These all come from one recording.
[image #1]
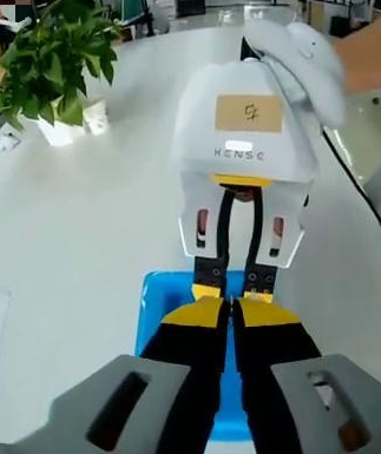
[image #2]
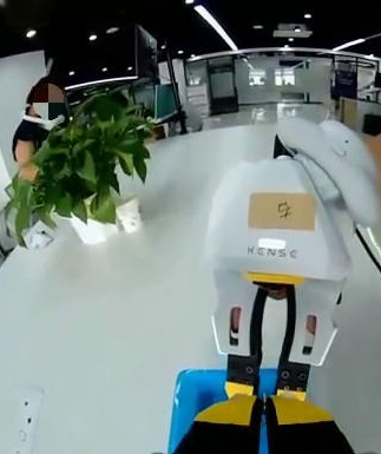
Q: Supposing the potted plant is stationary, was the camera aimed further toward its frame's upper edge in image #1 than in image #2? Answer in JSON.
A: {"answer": "no"}
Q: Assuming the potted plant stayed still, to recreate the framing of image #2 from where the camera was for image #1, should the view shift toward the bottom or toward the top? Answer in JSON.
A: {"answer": "toward the top"}
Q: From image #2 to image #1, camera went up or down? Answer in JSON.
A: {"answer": "down"}
